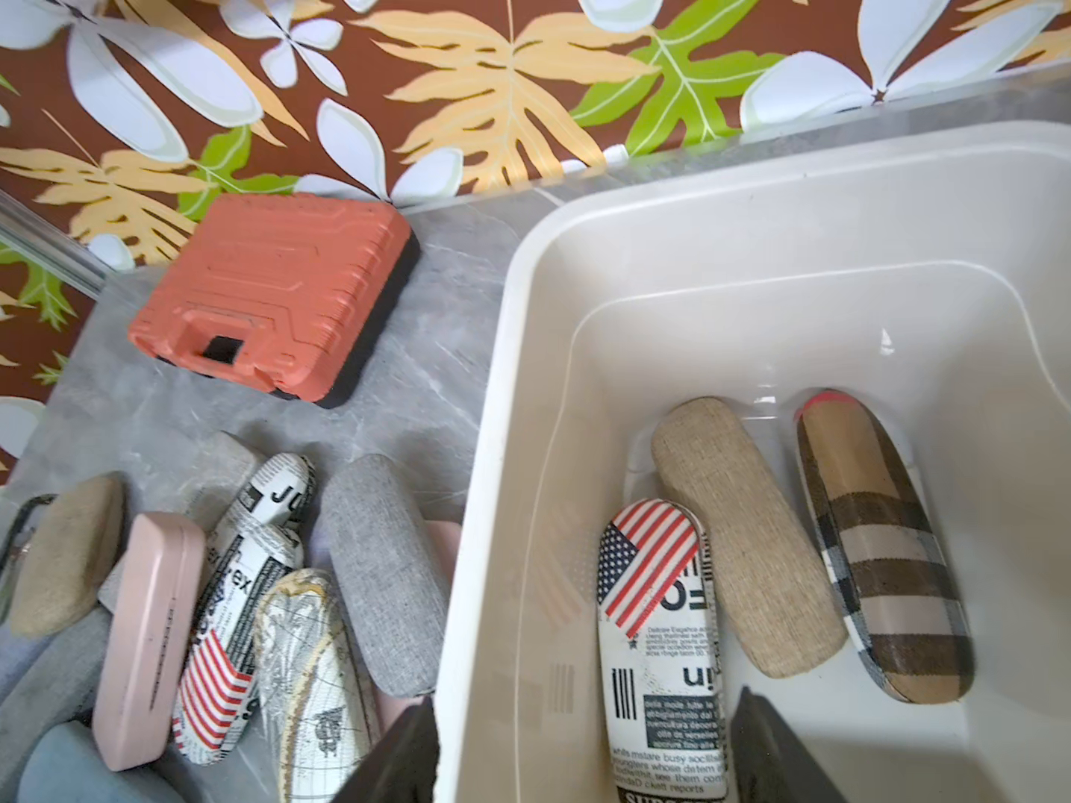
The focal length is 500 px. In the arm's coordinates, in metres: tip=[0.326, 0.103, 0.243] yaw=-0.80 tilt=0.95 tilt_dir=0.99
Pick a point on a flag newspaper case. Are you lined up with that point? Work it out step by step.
Flag newspaper case: at (663, 658)
Spot straight below the gripper: (673, 721)
Gap right in the image ≈ -0.003 m
Gap up in the image ≈ 0.028 m
Image right, in the arm's axes = (cos(yaw), sin(yaw)) = (cos(-0.80), sin(-0.80)) = (0.697, -0.717)
Image up, in the arm's axes = (-sin(yaw), cos(yaw)) = (0.717, 0.697)
Move = gap right × image right + gap up × image up = -0.003 × (0.697, -0.717) + 0.028 × (0.717, 0.697) = (0.018, 0.022) m
Target = tip + move = (0.326, 0.103) + (0.018, 0.022) = (0.344, 0.125) m
Length of the move = √(0.018² + 0.022²) = 0.028 m
Lined up (within 0.02 m)? 0.028 ≥ 0.02, so no
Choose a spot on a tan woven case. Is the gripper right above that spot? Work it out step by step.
Tan woven case: at (740, 535)
Spot straight below the gripper: (673, 721)
Gap right in the image ≈ 0.045 m
Gap up in the image ≈ 0.089 m
Image right, in the arm's axes = (cos(yaw), sin(yaw)) = (cos(-0.80), sin(-0.80)) = (0.697, -0.717)
Image up, in the arm's axes = (-sin(yaw), cos(yaw)) = (0.717, 0.697)
Move = gap right × image right + gap up × image up = 0.045 × (0.697, -0.717) + 0.089 × (0.717, 0.697) = (0.095, 0.030) m
Target = tip + move = (0.326, 0.103) + (0.095, 0.030) = (0.421, 0.133) m
Length of the move = √(0.095² + 0.030²) = 0.100 m
Lined up (within 0.02 m)? 0.100 ≥ 0.02, so no
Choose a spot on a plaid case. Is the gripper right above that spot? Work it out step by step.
Plaid case: at (879, 543)
Spot straight below the gripper: (673, 721)
Gap right in the image ≈ 0.108 m
Gap up in the image ≈ 0.075 m
Image right, in the arm's axes = (cos(yaw), sin(yaw)) = (cos(-0.80), sin(-0.80)) = (0.697, -0.717)
Image up, in the arm's axes = (-sin(yaw), cos(yaw)) = (0.717, 0.697)
Move = gap right × image right + gap up × image up = 0.108 × (0.697, -0.717) + 0.075 × (0.717, 0.697) = (0.129, -0.025) m
Target = tip + move = (0.326, 0.103) + (0.129, -0.025) = (0.455, 0.078) m
Length of the move = √(0.129² + (-0.025)²) = 0.131 m
Lined up (within 0.02 m)? 0.131 ≥ 0.02, so no
